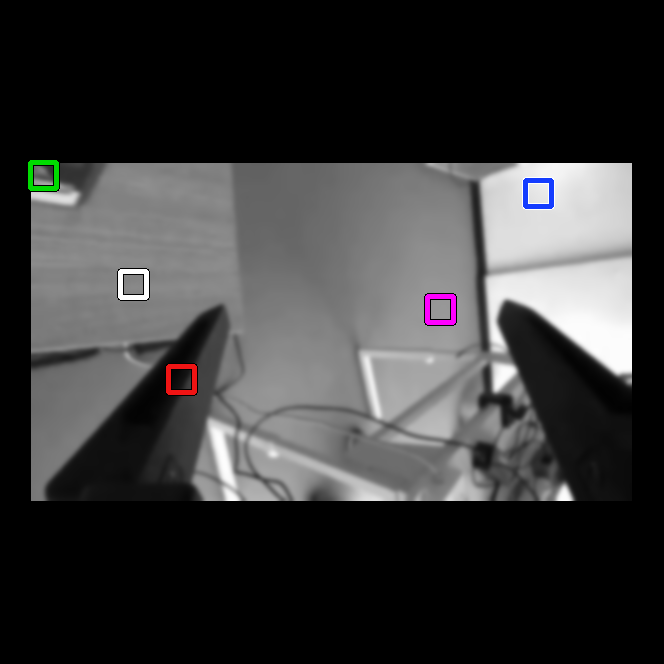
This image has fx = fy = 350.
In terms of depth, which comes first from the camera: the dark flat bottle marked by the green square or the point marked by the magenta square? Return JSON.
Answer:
{"answer": "dark flat bottle marked by the green square"}
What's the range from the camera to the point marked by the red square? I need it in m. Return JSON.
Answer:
{"answer_m": 0.089}
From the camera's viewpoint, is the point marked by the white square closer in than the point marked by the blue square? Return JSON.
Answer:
{"answer": true}
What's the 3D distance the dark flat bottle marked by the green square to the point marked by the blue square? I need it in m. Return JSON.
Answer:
{"answer_m": 2.245}
